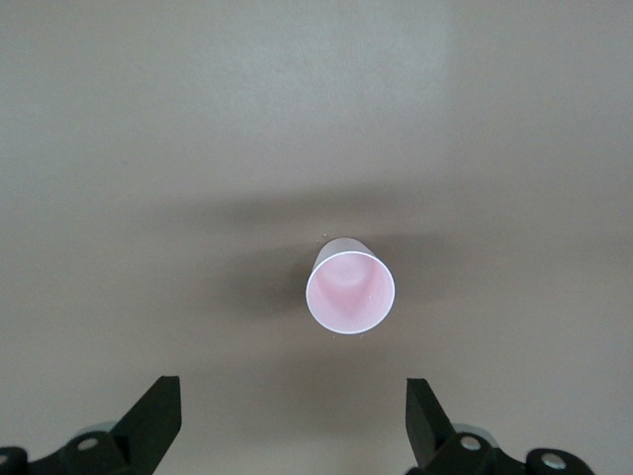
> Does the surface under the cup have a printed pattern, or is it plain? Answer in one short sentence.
The surface is plain, with only soft shadows and reflected light on it.
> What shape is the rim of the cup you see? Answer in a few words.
Round, like a circle
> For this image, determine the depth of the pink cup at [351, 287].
Approximately 40.8 centimeters.
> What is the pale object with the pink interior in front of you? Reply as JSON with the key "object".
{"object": "cup"}
